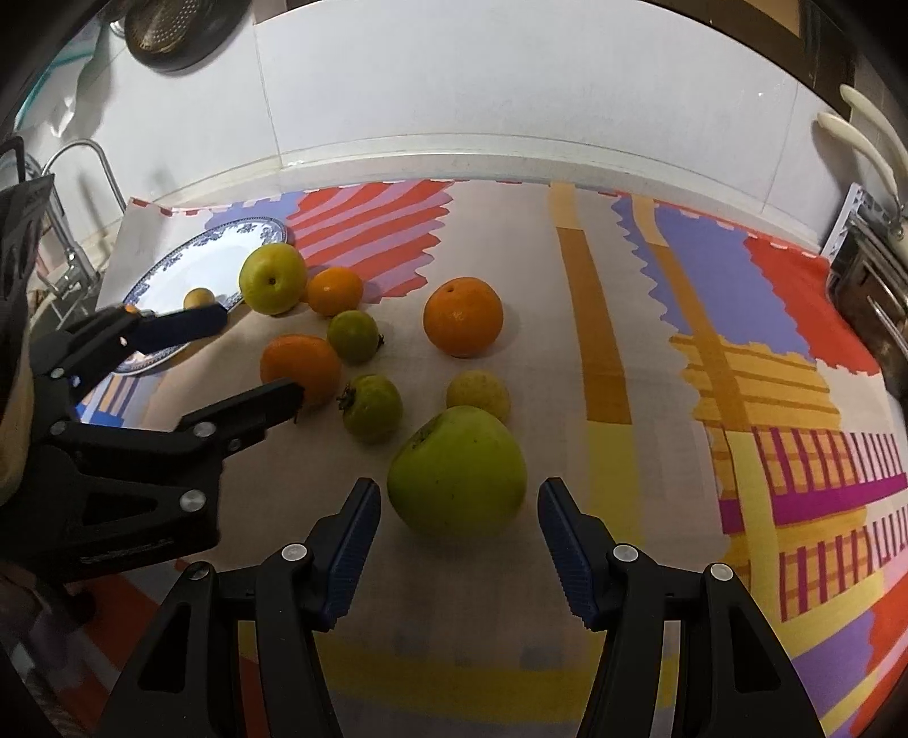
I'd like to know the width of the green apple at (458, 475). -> 46 mm.
